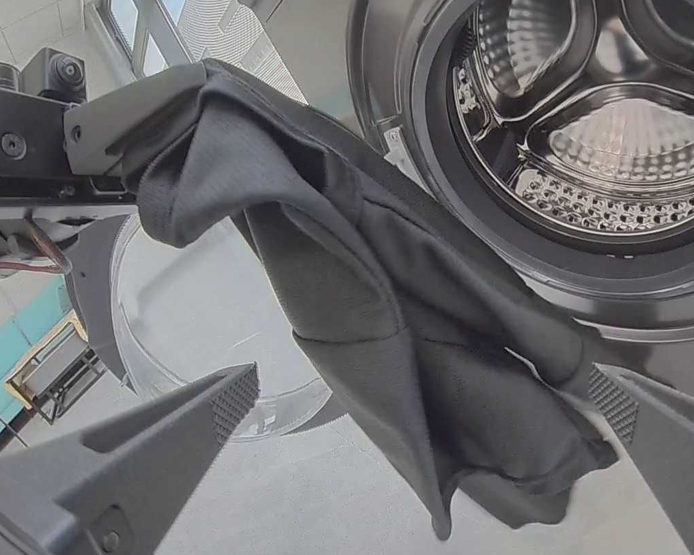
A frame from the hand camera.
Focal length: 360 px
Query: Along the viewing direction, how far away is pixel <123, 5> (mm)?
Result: Maybe 2422 mm.
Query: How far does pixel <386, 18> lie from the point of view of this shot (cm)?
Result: Pixel <386, 18> sits about 25.0 cm away.
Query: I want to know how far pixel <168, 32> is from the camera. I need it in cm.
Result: About 208.9 cm.
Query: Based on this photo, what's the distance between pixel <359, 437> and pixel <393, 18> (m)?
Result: It comes to 0.773 m.
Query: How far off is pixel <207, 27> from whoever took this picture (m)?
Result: That's 1.800 m.
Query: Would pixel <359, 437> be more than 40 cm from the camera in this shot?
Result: Yes.
